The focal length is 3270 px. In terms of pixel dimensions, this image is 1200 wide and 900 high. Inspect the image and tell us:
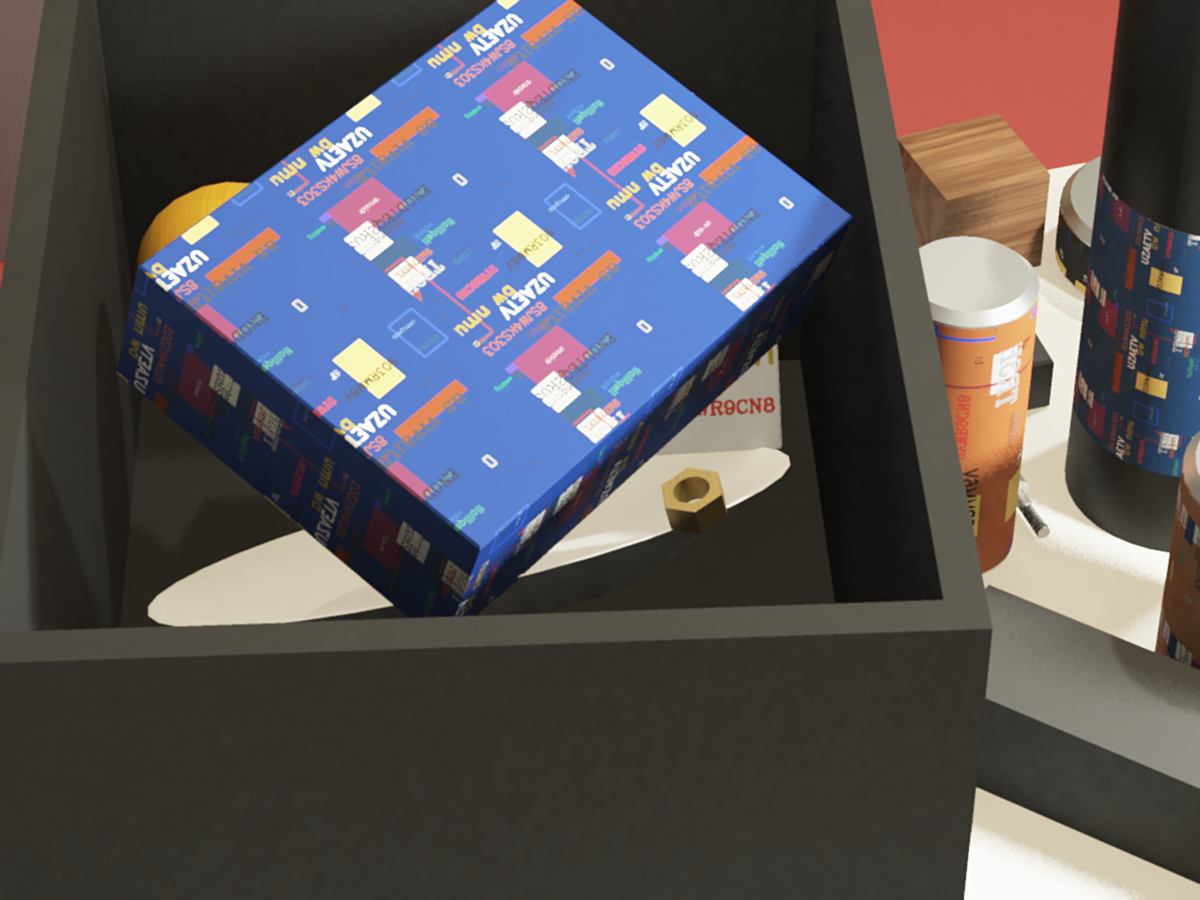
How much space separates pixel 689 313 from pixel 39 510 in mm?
218

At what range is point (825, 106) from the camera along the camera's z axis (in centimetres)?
123.7

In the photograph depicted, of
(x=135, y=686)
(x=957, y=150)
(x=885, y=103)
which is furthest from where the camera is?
(x=957, y=150)

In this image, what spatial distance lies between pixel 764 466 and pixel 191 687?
0.30 meters

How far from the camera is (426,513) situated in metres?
1.00

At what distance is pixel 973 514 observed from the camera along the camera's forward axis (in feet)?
4.10

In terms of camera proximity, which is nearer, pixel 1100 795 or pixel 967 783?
pixel 967 783

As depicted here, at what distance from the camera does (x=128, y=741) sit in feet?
3.13

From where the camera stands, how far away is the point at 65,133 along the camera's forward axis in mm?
1141

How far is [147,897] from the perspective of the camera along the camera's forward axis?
1.00m

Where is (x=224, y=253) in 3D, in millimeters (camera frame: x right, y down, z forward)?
(-118, -62, 1031)

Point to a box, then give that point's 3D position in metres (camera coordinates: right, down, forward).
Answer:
[479,301], at (-0.038, -0.047, 1.044)

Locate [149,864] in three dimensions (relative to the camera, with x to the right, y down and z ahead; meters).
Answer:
(-0.136, 0.125, 0.990)

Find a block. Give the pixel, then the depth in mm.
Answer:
(976,185), 1389 mm

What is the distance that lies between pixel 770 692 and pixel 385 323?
0.18 m

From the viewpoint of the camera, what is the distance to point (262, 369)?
1.01 metres

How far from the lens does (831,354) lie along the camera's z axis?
1.25m

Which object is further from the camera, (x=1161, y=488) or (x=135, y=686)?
(x=1161, y=488)

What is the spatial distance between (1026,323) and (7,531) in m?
0.41
